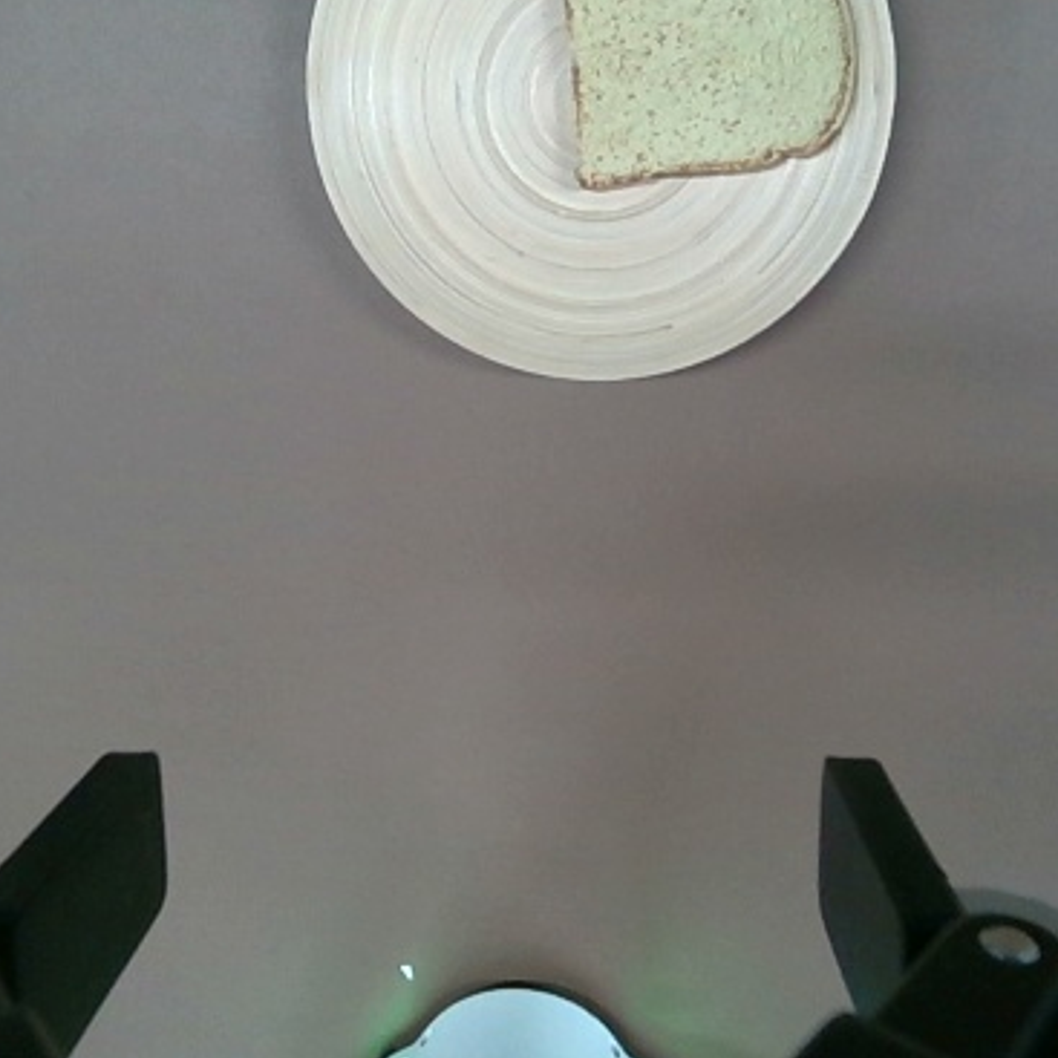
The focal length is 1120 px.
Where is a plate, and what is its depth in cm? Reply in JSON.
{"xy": [442, 64], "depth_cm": 59.7}
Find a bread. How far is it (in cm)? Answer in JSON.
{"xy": [710, 50], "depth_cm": 56.7}
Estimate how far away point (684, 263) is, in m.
0.604
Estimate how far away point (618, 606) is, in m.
0.667
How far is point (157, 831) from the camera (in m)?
0.155
